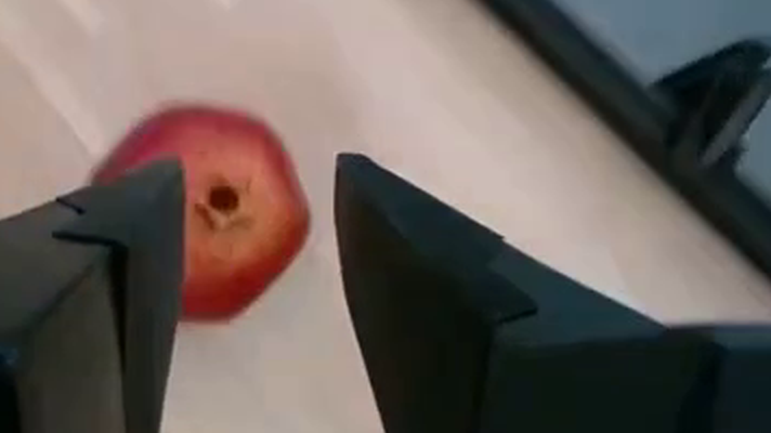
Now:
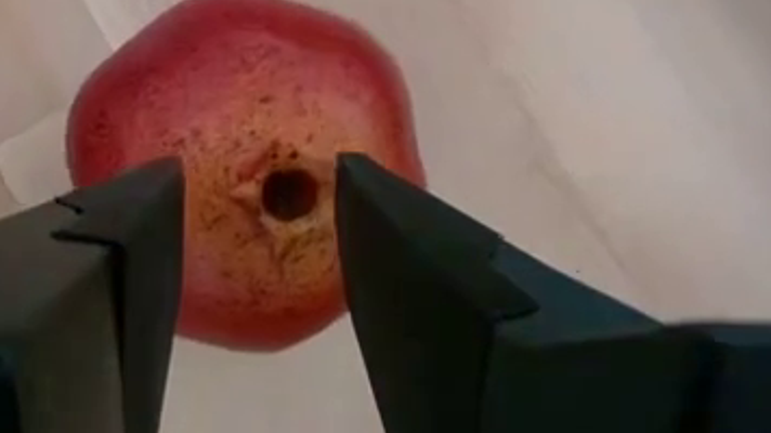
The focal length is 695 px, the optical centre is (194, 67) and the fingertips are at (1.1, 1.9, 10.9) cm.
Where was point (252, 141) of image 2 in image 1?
[200, 174]
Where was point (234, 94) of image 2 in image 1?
[189, 151]
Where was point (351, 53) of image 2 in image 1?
[254, 131]
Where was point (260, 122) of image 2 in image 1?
[202, 164]
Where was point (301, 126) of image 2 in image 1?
[228, 164]
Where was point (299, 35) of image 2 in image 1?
[219, 121]
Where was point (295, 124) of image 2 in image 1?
[223, 165]
